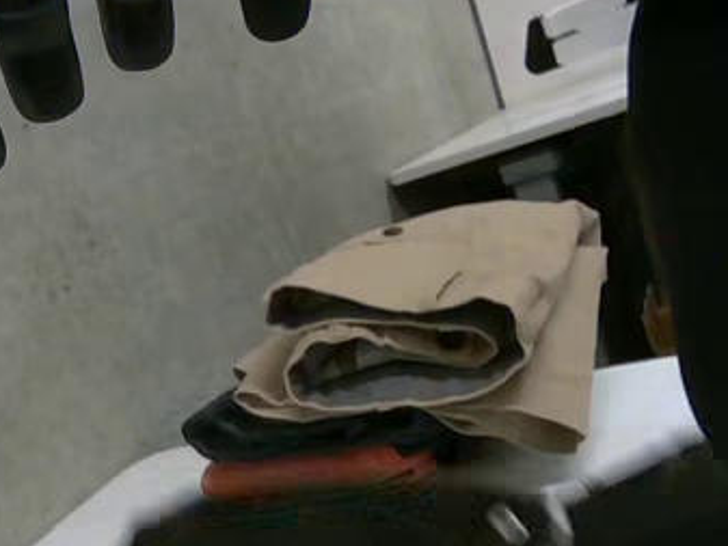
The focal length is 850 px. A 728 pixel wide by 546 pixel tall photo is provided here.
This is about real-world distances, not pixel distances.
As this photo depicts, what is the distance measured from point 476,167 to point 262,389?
1.446 metres

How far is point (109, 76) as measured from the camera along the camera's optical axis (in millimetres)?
1072

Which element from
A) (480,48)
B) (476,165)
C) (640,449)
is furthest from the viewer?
(480,48)

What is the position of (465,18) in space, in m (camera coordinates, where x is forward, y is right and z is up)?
(2.652, 0.297, 0.755)

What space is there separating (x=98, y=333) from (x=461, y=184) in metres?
1.194

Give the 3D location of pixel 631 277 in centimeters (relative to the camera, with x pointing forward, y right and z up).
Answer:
(200.4, 61.1, -1.4)

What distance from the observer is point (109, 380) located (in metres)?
0.936

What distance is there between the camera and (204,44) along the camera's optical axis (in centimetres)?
129.5

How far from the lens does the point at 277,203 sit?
1374 mm

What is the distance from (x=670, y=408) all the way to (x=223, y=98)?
0.892m

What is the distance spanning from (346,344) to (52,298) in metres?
0.454

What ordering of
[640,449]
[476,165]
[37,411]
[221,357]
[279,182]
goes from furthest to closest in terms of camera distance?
[476,165]
[279,182]
[221,357]
[37,411]
[640,449]

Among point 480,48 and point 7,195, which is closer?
point 7,195

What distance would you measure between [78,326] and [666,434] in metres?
0.620

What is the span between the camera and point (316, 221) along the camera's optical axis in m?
1.486

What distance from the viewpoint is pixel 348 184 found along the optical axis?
5.383 feet

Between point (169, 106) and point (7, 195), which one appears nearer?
point (7, 195)

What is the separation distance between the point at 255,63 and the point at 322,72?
0.836 ft

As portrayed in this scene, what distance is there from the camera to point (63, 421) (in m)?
0.861

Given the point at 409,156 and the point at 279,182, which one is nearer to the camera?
the point at 279,182

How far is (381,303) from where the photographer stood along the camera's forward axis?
533 millimetres

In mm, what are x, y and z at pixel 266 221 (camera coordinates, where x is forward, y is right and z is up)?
(1334, -153, 79)

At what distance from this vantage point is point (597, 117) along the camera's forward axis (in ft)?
5.505
